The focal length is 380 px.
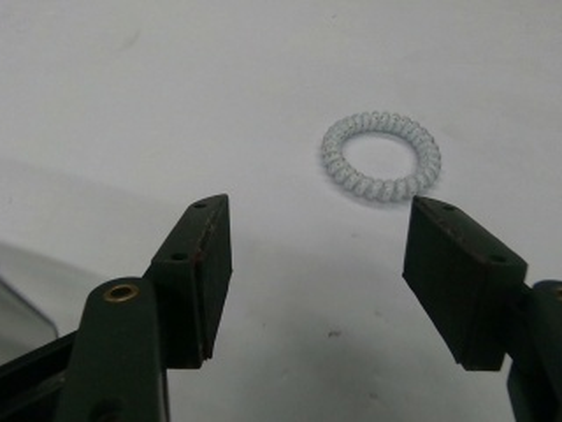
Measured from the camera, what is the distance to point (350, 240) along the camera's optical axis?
146mm

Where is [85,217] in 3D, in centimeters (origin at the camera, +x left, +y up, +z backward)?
(7.7, -0.2, -15.1)

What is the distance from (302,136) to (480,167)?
8.2cm

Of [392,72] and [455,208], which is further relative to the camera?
[392,72]

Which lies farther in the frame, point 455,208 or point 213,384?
point 213,384

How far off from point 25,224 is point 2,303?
3.3 cm

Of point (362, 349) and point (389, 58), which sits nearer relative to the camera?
point (362, 349)

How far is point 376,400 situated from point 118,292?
8.4 cm

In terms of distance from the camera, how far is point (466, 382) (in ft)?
0.380

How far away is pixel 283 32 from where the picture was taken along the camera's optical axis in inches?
9.32

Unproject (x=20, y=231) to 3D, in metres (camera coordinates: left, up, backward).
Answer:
(0.100, -0.008, -0.147)

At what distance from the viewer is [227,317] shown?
0.128 meters

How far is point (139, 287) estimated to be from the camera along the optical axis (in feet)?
0.223

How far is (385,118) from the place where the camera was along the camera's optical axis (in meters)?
0.181

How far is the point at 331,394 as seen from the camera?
0.113 meters

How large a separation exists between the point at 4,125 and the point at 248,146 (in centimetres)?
11.8

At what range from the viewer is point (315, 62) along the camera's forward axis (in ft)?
0.713
